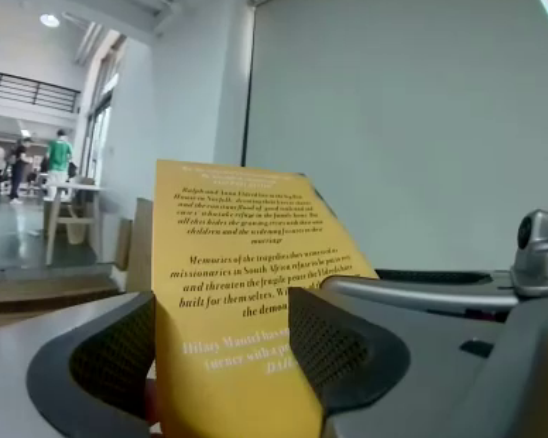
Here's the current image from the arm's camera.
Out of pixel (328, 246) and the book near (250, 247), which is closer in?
book near (250, 247)

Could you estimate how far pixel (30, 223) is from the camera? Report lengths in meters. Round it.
1.87

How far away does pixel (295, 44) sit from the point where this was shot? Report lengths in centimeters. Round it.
104

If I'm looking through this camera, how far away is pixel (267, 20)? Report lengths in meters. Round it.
1.10

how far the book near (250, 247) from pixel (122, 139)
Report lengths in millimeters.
2568

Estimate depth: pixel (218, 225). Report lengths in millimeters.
118

